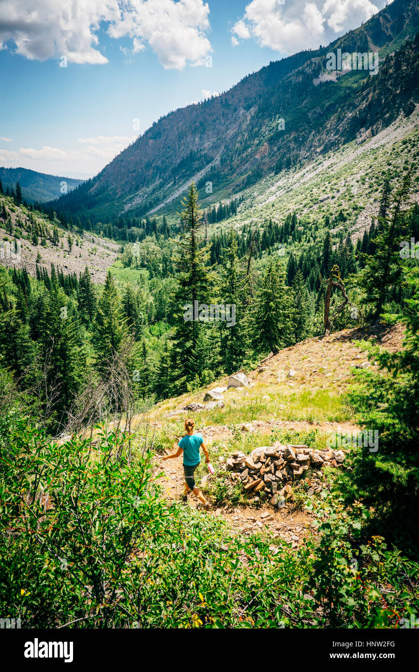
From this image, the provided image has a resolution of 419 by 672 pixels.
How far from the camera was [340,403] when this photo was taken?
11867 mm

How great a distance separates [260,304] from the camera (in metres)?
26.3

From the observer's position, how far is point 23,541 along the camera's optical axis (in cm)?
313

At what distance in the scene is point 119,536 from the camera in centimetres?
322

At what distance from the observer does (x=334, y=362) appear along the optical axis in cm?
1784

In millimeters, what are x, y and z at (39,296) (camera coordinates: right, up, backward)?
(-45640, 10743, -75375)

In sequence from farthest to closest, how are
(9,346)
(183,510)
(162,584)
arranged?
(9,346) → (183,510) → (162,584)

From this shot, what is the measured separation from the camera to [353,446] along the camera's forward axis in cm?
529

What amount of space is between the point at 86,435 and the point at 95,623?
8204 mm

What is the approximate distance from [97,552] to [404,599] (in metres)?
3.34

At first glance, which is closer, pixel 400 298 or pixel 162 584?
pixel 162 584

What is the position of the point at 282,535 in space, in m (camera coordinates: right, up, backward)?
(1.51, -4.13, -5.79)

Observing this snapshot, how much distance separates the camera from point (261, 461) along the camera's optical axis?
754 cm

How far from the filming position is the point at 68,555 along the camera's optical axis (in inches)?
119

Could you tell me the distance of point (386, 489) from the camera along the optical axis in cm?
488

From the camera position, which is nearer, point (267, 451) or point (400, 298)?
point (267, 451)

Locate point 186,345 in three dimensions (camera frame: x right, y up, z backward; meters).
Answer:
(-1.85, -0.78, -22.06)

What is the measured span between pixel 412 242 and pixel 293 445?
19.6 meters

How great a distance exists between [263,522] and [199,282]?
16.9 meters

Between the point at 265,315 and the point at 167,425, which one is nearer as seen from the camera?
the point at 167,425

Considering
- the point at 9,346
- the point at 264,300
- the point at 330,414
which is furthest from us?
the point at 9,346

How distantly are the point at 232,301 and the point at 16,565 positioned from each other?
79.6 feet
